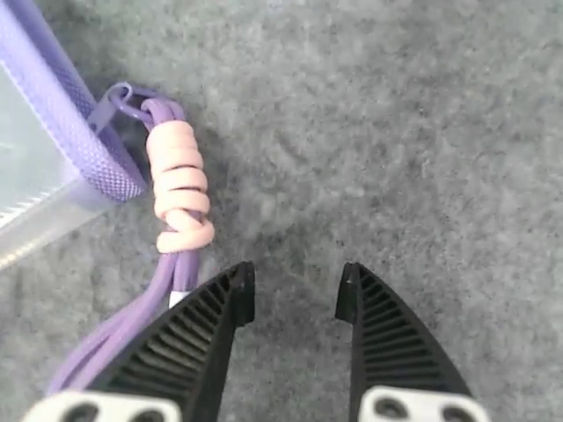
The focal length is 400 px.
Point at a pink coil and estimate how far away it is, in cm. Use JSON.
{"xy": [181, 189], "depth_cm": 11.9}
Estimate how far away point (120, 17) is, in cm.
14.4
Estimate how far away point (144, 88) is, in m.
0.14
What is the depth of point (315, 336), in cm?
13.4
